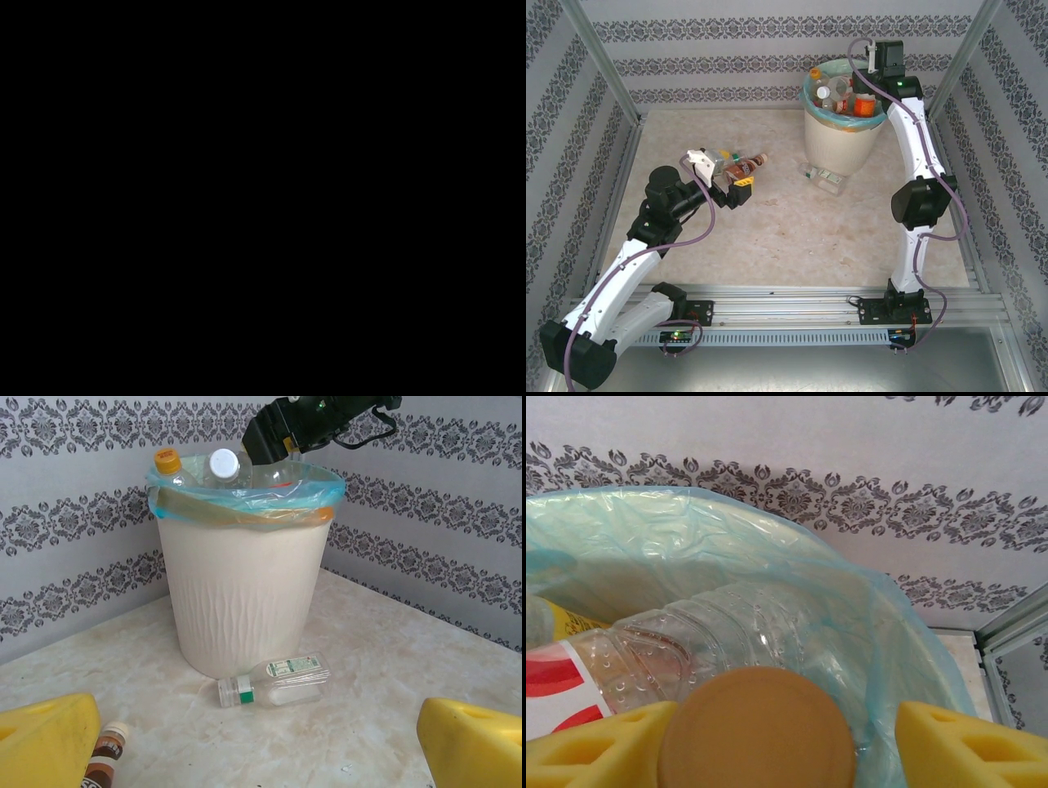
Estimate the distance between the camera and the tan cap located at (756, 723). 0.081 m
